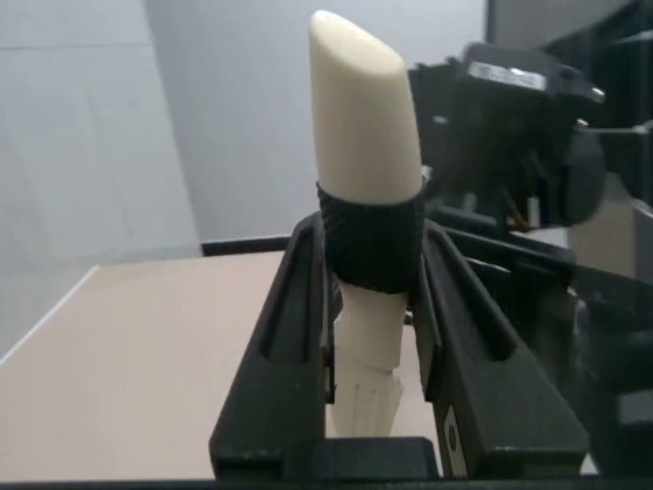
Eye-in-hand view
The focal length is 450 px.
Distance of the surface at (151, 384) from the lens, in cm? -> 52.4 centimetres
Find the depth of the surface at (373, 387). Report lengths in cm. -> 12.5 centimetres
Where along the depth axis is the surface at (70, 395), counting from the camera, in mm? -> 519 millimetres
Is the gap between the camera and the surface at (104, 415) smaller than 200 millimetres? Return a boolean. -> false
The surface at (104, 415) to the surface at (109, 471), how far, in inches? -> 3.4 inches
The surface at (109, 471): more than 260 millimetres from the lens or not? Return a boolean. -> true
